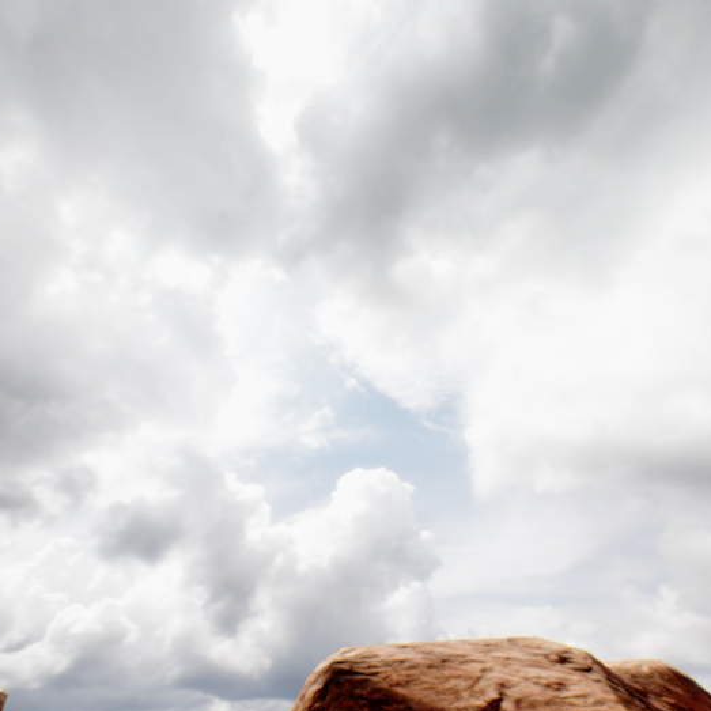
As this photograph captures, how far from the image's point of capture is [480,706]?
9.76 m

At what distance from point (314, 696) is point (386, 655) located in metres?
2.43

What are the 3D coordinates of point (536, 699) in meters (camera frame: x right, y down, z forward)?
(4.33, 8.70, 10.19)

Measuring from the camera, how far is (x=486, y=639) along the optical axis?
15039mm

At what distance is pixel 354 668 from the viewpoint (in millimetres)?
10529

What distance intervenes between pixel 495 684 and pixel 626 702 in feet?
11.0

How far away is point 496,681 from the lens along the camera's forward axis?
10.8 metres

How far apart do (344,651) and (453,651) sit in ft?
11.9

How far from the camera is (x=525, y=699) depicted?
33.3 feet

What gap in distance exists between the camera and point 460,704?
969cm

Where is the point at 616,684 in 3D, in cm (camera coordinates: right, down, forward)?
(728, 967, 1201)

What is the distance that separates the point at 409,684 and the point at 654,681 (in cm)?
1246

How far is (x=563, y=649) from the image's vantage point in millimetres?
13955

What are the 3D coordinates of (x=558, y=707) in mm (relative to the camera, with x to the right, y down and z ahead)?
(4737, 8673, 9947)

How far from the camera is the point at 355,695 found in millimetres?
9739

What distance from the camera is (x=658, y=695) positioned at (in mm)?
15419

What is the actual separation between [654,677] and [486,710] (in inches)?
462
